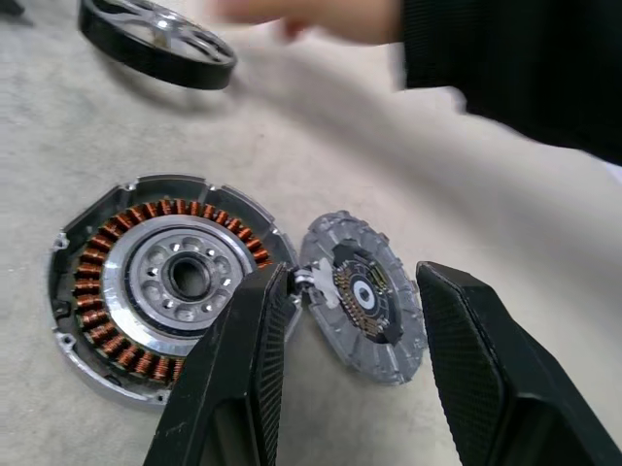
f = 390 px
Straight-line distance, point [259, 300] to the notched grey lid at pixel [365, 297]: 122 mm.
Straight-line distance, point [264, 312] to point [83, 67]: 192 mm.
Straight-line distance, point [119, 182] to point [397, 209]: 172 mm.
